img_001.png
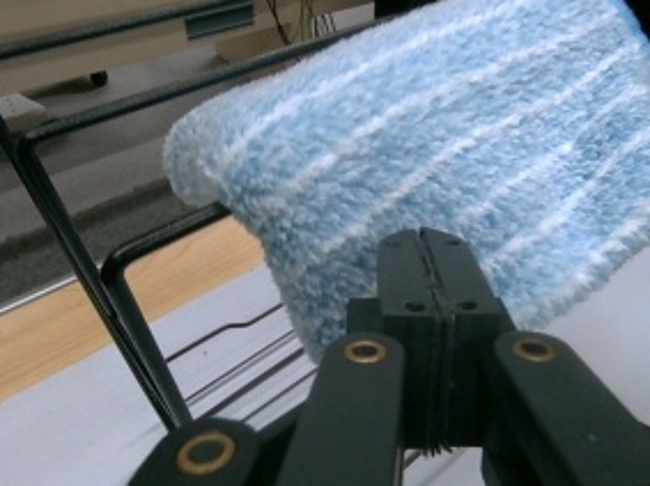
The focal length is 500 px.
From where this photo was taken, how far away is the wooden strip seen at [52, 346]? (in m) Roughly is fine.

0.41 m

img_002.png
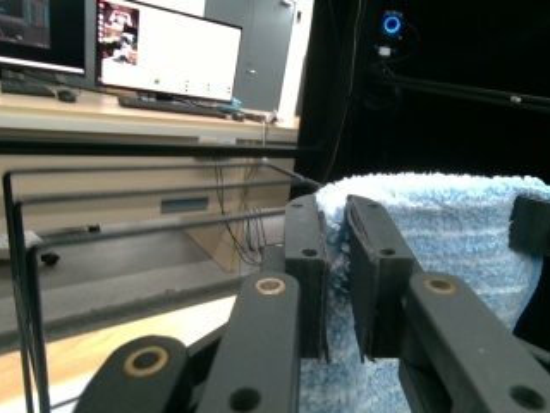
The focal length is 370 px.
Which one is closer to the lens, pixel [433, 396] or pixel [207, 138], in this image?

pixel [433, 396]

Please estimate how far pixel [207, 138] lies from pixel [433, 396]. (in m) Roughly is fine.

1.52 m

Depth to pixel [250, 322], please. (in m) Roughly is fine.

0.06 m

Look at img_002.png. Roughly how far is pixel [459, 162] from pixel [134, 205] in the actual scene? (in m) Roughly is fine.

1.21 m

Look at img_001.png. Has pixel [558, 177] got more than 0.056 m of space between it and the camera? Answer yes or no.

yes

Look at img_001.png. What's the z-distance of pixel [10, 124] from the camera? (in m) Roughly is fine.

1.56 m

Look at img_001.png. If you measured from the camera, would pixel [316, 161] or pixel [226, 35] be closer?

pixel [316, 161]

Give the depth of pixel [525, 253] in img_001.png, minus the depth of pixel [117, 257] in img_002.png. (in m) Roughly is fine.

-1.74 m

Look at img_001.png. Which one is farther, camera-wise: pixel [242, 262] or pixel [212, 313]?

pixel [242, 262]

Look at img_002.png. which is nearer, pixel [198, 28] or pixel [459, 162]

pixel [459, 162]

